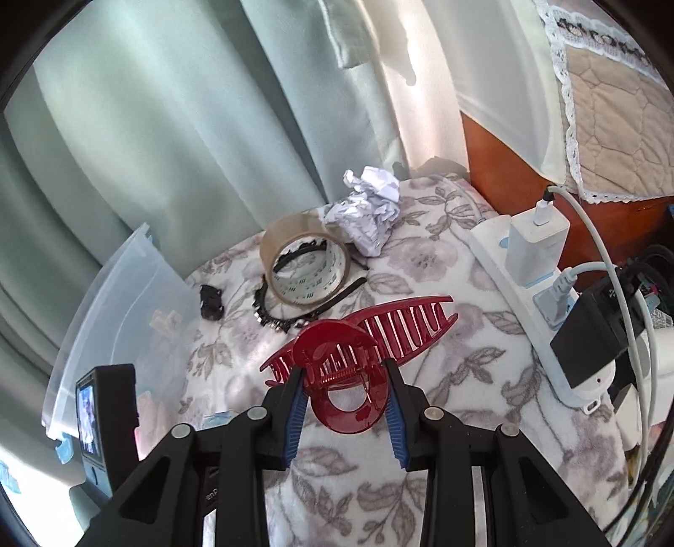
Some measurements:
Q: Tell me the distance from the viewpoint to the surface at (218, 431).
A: 6.8 cm.
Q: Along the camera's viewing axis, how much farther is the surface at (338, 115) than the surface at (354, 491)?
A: 11.1 cm.
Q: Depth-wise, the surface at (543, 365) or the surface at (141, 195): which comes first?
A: The surface at (543, 365).
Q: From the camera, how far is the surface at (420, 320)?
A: 14.6 cm.
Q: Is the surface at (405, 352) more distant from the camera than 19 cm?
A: No.
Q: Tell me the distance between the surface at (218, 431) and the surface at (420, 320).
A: 12.0 cm.
